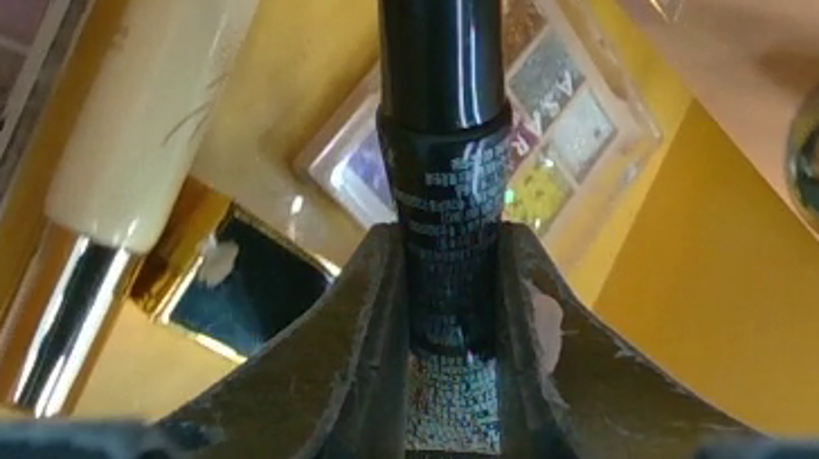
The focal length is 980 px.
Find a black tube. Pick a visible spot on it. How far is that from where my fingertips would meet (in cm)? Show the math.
Where the fingertips would meet: at (450, 246), depth ≈ 14.9 cm
Black tube: at (444, 120), depth ≈ 12.1 cm
Ahead = object depth − fingertip depth = 12.1 − 14.9 = -2.8 cm
Right of the fingertips ≈ 0.0 cm
Down from the fingertips ≈ -1.9 cm
Total distance = √(ahead² + right² + down²) = √((-2.8)² + 0.0² + (-1.9)²) = 3.4 cm
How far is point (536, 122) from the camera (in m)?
0.218
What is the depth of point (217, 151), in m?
0.176
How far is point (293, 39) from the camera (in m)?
0.182
